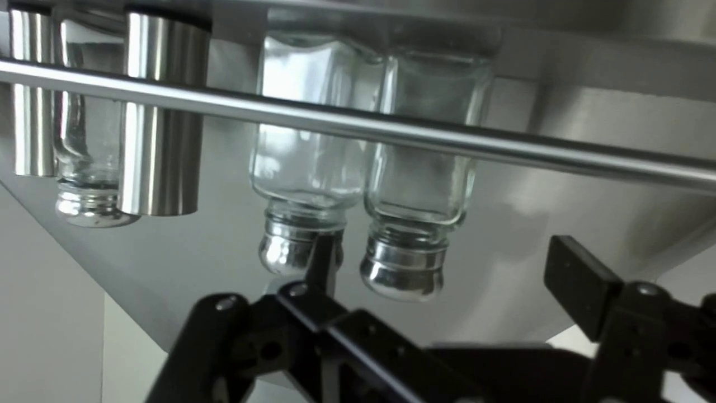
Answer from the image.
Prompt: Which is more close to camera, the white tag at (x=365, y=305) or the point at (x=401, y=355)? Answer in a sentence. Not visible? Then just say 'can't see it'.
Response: can't see it

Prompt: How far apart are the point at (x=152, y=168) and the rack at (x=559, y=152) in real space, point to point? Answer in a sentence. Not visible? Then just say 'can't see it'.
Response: The point at (x=152, y=168) and the rack at (x=559, y=152) are 15.3cm apart.

